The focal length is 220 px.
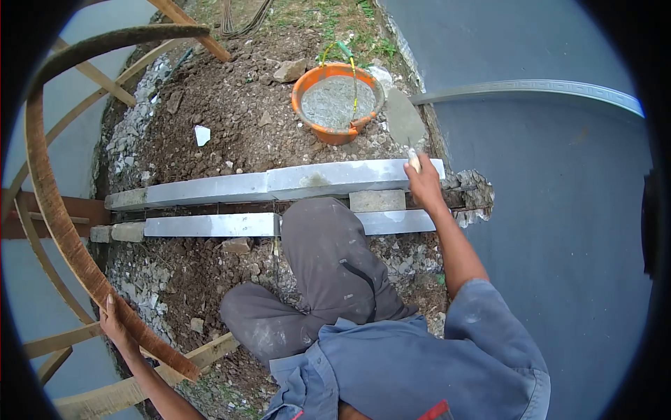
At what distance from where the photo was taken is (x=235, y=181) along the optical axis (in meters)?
0.713

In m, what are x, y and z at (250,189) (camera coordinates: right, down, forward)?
(-0.276, -0.117, 0.710)

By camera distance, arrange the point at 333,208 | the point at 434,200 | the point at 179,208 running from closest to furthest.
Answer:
the point at 434,200
the point at 333,208
the point at 179,208

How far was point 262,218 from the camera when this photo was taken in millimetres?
674

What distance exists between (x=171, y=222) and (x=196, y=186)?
6.61 inches

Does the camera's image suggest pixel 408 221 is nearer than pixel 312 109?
No

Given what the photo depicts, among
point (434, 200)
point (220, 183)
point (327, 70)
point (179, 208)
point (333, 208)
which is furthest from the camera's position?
point (179, 208)

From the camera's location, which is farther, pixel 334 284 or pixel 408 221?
pixel 408 221

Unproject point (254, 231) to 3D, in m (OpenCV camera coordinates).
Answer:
(-0.243, 0.027, 0.666)

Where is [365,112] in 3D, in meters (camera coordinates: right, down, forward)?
(0.115, -0.351, 0.616)

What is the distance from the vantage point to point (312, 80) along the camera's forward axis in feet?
1.984

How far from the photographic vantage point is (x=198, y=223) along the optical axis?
653 mm

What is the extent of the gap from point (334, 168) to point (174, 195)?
0.642 meters

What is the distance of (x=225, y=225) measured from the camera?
2.170ft

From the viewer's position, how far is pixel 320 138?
75.3cm

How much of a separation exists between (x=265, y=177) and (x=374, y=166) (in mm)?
358

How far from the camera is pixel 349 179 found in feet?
2.161

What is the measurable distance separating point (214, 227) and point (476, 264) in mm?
748

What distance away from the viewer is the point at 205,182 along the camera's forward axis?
704 millimetres

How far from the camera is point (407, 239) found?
0.830 meters

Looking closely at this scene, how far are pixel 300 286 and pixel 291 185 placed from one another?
0.331 metres

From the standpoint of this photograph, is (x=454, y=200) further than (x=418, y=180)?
Yes

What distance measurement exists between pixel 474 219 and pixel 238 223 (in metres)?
0.766
